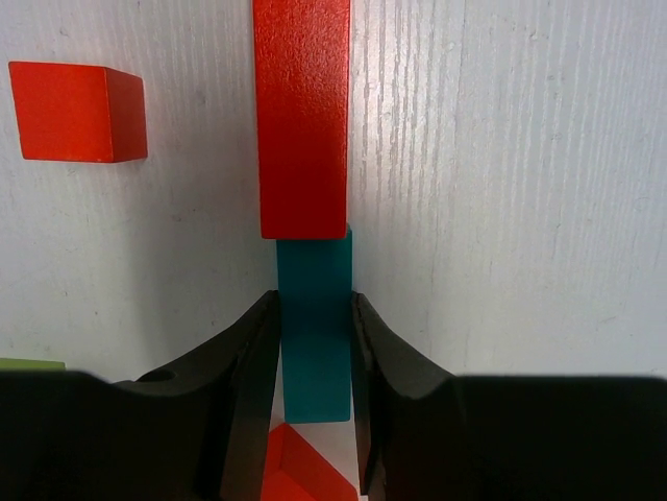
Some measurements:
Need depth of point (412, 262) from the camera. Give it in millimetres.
approx. 150 mm
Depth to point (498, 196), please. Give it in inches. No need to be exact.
approx. 6 in
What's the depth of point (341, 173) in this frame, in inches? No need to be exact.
approx. 5 in
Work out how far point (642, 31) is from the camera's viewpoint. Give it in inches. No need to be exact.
approx. 5 in
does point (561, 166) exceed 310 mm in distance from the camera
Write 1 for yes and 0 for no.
0
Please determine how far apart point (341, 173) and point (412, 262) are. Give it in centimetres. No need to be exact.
approx. 5 cm
